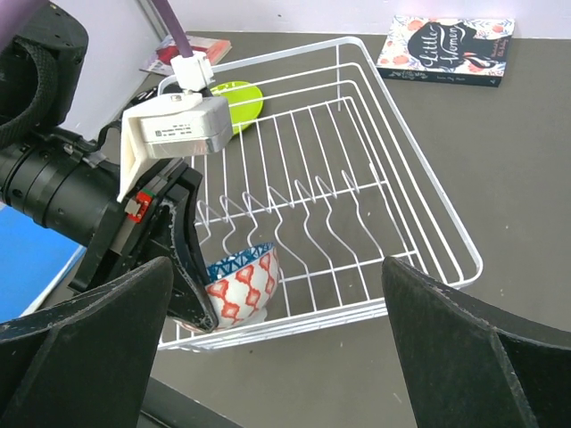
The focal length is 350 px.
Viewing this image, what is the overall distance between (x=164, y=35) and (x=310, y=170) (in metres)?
0.630

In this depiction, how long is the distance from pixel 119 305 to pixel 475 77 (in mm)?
615

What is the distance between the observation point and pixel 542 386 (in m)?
0.058

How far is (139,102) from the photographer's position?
2.226 feet

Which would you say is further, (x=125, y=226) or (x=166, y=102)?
(x=125, y=226)

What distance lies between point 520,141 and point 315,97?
330 mm

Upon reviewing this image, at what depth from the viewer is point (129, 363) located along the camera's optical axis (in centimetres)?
10.7

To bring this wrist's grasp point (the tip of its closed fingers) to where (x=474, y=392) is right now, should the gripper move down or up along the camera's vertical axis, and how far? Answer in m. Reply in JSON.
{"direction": "down", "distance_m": 0.020}

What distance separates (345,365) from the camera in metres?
0.390

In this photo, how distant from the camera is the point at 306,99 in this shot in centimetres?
63.3

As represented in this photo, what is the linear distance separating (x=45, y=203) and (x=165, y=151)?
9.1 centimetres

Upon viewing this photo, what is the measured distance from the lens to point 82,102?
757 millimetres

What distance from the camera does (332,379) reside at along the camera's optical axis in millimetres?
386

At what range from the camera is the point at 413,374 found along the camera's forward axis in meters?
0.114

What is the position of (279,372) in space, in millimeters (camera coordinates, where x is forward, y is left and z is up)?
(403, 7, -180)

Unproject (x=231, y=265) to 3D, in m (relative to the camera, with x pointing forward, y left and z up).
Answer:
(0.292, 0.045, -0.040)

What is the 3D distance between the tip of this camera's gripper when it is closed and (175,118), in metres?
0.090

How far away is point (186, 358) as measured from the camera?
43.9 centimetres

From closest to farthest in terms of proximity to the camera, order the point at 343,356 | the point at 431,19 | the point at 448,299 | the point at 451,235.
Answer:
the point at 448,299, the point at 343,356, the point at 451,235, the point at 431,19

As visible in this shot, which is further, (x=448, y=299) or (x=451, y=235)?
(x=451, y=235)

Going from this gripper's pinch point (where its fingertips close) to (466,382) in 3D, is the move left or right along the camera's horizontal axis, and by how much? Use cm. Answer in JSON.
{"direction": "right", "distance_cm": 4.6}

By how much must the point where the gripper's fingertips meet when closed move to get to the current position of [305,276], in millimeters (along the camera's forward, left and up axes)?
(305, -30, -57)

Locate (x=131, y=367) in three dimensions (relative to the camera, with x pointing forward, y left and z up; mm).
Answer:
(108, 48, -47)

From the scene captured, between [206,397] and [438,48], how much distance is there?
2.084 feet

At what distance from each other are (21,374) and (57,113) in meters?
0.185

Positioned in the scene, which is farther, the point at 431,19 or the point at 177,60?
the point at 431,19

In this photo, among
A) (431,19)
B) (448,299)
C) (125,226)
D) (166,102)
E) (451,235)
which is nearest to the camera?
(448,299)
